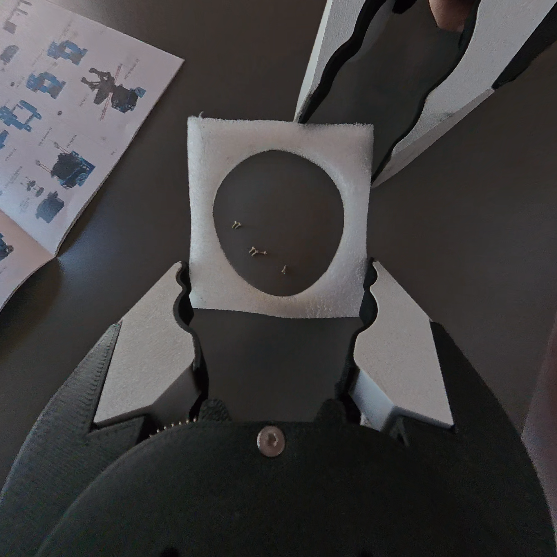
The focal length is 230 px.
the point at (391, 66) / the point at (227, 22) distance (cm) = 14.9
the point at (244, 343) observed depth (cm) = 16.3
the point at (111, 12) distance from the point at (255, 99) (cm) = 19.9
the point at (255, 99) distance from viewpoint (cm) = 18.8
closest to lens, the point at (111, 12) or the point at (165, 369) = point at (165, 369)
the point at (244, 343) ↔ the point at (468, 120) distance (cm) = 21.1
